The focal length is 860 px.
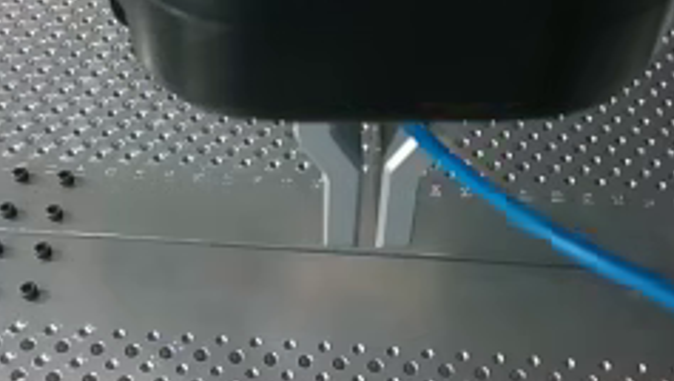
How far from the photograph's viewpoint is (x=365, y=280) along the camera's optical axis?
52.9 centimetres

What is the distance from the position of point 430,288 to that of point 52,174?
0.261m

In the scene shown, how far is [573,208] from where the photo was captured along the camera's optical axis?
0.574 metres

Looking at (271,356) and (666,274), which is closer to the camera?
(271,356)

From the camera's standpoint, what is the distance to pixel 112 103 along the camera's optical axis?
0.618m

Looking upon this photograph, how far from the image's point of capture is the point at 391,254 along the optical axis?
542 mm

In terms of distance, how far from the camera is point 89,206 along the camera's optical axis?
556mm

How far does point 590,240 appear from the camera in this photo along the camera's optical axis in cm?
55.7

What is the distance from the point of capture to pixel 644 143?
616 millimetres

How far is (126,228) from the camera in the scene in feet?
1.790

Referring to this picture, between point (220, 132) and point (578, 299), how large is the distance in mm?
263

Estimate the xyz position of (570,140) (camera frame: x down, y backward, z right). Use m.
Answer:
(-0.035, -0.614, 0.163)

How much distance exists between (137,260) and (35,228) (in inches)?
2.81

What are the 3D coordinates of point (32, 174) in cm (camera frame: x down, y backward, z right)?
(-1.0, -57.1, -20.4)

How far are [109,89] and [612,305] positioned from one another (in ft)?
1.232

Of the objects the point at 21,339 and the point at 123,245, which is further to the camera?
the point at 123,245

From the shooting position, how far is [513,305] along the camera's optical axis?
1.717ft

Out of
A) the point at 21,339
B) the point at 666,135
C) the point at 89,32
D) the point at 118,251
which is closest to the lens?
the point at 21,339

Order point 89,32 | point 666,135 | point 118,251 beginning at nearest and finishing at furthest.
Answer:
1. point 118,251
2. point 666,135
3. point 89,32

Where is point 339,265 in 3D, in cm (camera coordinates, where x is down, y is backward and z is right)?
(4.7, -53.6, 0.2)

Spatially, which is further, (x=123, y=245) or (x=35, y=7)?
(x=35, y=7)

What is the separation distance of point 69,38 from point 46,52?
0.071 feet

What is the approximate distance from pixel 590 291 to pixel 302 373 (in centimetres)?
18.4
